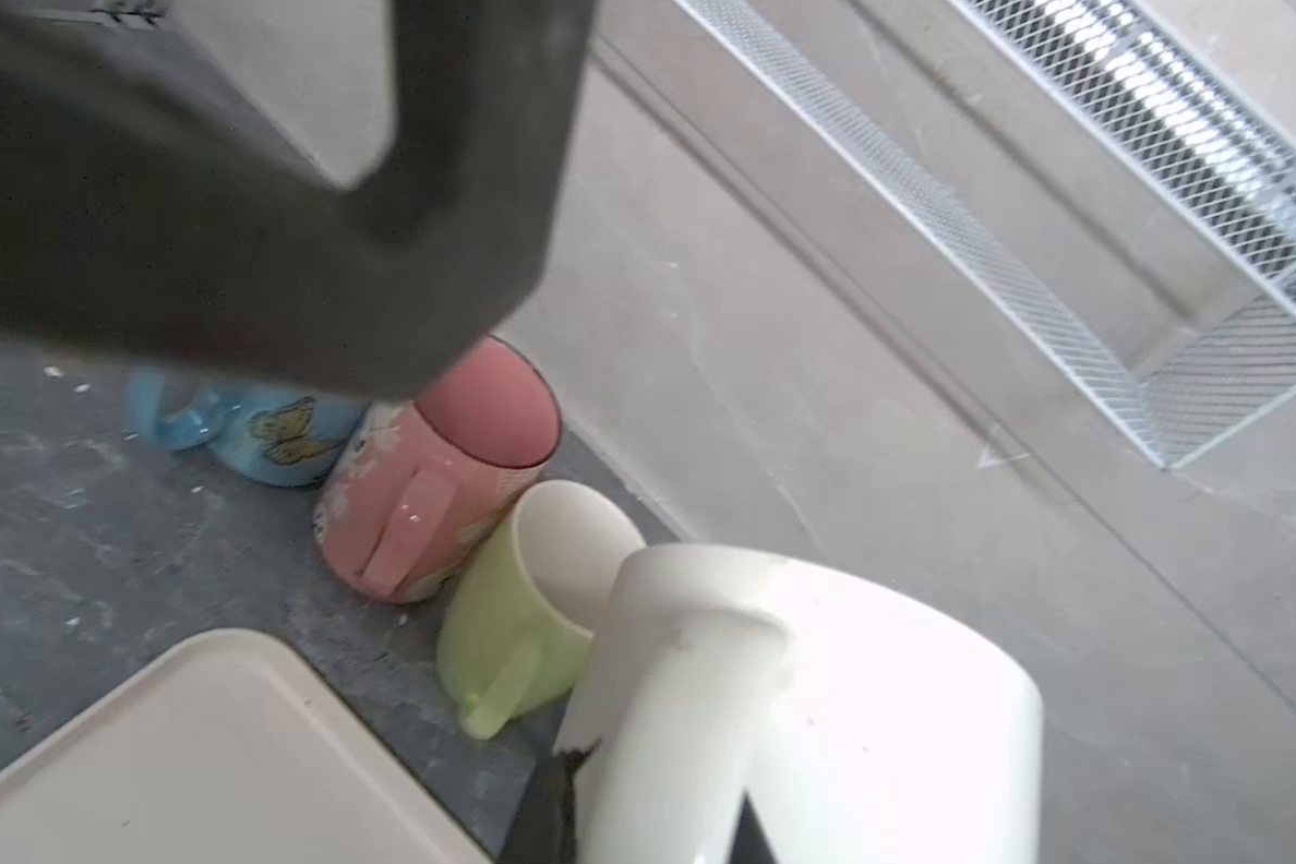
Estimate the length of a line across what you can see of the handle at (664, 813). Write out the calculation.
Actual size ≈ 1.5 cm
Edge pixels: (580, 790), (734, 833)
Size in pixels = √((734 − 580)² + (833 − 790)²) = 160 px
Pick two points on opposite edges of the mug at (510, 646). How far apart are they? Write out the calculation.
Actual size ≈ 12.0 cm
Edge pixels: (469, 733), (587, 488)
Size in pixels = √((587 − 469)² + (733 − 488)²) = 272 px
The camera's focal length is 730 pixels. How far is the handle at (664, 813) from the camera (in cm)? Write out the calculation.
Distance from the camera = focal length × actual size ÷ size in pixels = 730 × 1.5 ÷ 160 = 6.8 cm
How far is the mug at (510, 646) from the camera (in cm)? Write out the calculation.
Distance from the camera = focal length × actual size ÷ size in pixels = 730 × 12.0 ÷ 272 = 32.2 cm
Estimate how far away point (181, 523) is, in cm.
35.2
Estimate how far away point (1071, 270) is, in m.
0.47
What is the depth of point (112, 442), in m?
0.36
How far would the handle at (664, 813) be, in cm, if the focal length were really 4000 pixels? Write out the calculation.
Distance from the camera = focal length × actual size ÷ size in pixels = 4000 × 1.5 ÷ 160 = 37.5 cm
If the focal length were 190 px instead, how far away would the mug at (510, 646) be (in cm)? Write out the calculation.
Distance from the camera = focal length × actual size ÷ size in pixels = 190 × 12.0 ÷ 272 = 8.4 cm
